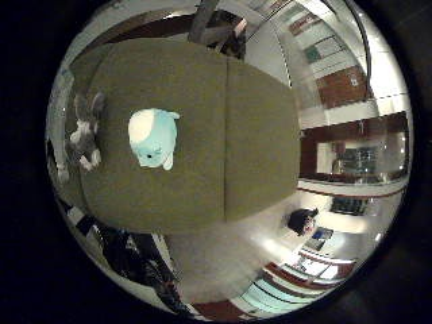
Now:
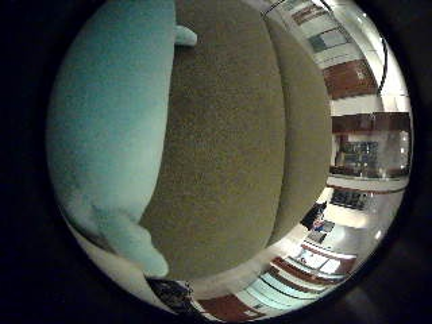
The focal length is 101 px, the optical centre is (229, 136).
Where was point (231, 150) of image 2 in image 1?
[190, 152]
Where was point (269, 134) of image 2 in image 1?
[209, 147]
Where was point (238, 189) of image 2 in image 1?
[193, 168]
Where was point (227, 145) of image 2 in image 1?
[189, 151]
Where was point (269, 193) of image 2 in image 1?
[211, 174]
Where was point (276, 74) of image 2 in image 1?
[219, 117]
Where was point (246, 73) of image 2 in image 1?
[199, 122]
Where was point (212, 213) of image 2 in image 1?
[183, 175]
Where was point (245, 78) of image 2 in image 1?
[198, 125]
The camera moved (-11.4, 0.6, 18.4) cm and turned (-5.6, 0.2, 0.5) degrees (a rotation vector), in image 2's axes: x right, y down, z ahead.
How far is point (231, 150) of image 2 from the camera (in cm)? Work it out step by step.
Same point in image 1: (190, 152)
Lens distortion: small
With the camera's turn undone = (190, 152) rotated by (5.6, -0.2, -0.5) degrees = (190, 142)
Parallax in x = 190 - 231 = -41 px
Pixels from centre = 190 - 229 = -39 px
Depth = (focal length · move right - pixels from centre · move ahead) / parallax = (101 · (-11.4) - (-39) · 18.4) / (-41) = (-1151.4 - (-717.6)) / (-41) = -433.8 / (-41) = 10.6 cm
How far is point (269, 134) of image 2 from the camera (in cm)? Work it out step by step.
Same point in image 1: (209, 147)
Lens distortion: small
With the camera's turn undone = (209, 147) rotated by (5.6, -0.2, -0.5) degrees = (209, 137)
Parallax in x = 209 - 269 = -60 px
Pixels from centre = 209 - 229 = -20 px
Depth = (focal length · move right - pixels from centre · move ahead) / parallax = (101 · (-11.4) - (-20) · 18.4) / (-60) = (-1151.4 - (-368)) / (-60) = -783.4 / (-60) = 13.1 cm
